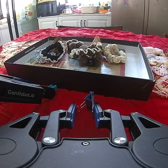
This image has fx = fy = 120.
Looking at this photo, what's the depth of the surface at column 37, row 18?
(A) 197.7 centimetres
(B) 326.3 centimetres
A
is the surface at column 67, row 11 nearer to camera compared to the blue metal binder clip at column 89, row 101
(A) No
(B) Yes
A
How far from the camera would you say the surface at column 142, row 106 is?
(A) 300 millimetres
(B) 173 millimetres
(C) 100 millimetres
B
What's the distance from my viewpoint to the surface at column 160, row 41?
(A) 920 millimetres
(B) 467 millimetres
B
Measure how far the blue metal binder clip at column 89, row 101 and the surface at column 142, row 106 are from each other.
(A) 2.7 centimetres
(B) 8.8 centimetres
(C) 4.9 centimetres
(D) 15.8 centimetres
B
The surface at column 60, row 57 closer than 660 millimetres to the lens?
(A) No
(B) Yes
B
